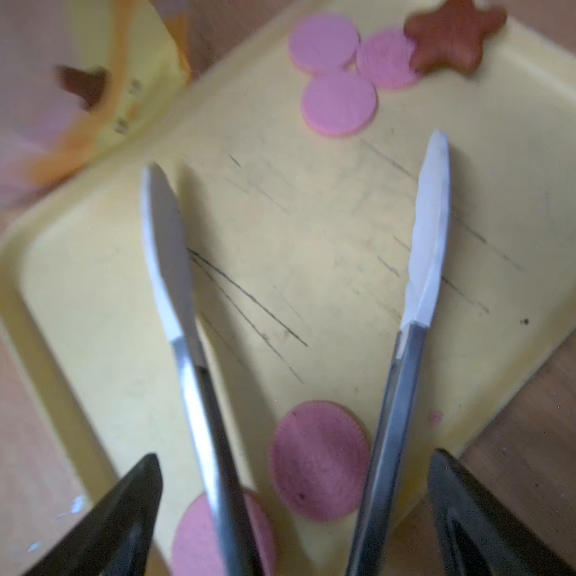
The pink cookie at column 321, row 454, left of the hand or right of it?
Answer:
Right.
Should the hand be moved left or right to match up with the brown star cookie at column 450, row 30?
Answer:
Right.
fingertips to the yellow tray at column 574, row 164, full move in tool frame pls
Report lengths in inches. A rough figure will do. Write numbers in words.
Answer:
Six inches to the right, three inches up and four inches forward.
What is the distance between the camera and the pink cookie at column 321, row 454 in inches? A rough figure will do. Write numbers in words.
Answer:
Five inches.
Up or down in my own frame, to aim at the brown star cookie at column 450, row 30?
Answer:
Up.
Give me the depth of the brown star cookie at column 450, row 30. Report lengths in inches. A rough figure will do. Write numbers in words.
Answer:
Seven inches.
